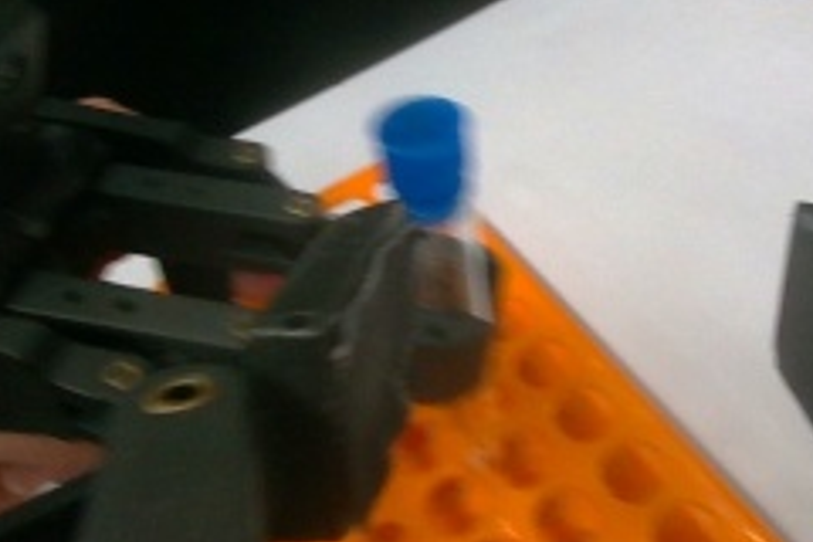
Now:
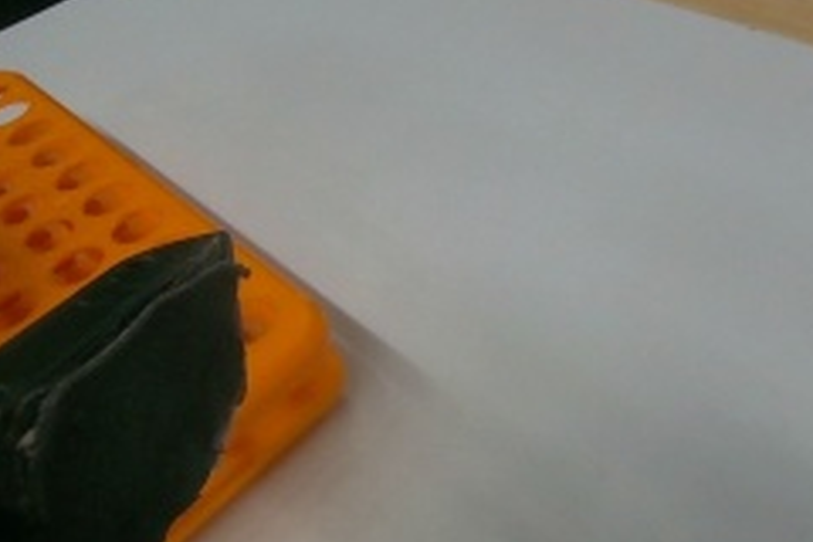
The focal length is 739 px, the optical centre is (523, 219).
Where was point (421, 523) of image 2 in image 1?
out of view
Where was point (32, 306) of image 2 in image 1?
[461, 507]
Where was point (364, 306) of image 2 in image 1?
[802, 538]
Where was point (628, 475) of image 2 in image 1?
out of view
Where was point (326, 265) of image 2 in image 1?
[747, 462]
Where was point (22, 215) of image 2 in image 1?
hidden
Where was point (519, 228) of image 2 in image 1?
out of view
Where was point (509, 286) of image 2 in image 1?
out of view
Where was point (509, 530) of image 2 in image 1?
out of view
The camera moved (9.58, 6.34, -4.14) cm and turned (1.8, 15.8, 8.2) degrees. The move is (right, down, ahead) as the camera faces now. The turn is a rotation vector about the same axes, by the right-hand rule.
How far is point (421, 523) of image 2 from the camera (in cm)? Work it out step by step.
Same point in image 1: out of view, so can't triangulate
Estimated depth ≈ 21.9 cm
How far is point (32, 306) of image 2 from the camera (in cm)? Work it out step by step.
Same point in image 1: (461, 507)
Lens distortion: small
Without the rotation = (461, 507) rotated by (-1.8, -15.8, -8.2) degrees = (292, 573)
Shift in y = 573 - 306 = 267 px
Pixels from centre = 573 - 219 = 354 px
Depth = (focal length * move down - pixels from centre * move ahead) / shift = (739 * 6.34 - 354 * (-4.14)) / 267 = (4685.26 - (-1465.56)) / 267 = 6150.82 / 267 = 23.0 cm
